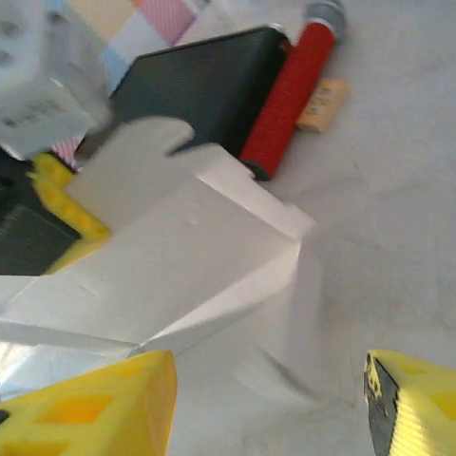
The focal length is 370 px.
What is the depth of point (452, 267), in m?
0.256
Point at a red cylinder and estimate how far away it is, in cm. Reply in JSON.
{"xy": [292, 95], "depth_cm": 38.9}
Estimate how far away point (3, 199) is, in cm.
16.0
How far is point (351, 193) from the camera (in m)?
0.331
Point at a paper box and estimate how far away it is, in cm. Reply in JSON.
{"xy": [182, 256], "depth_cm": 27.1}
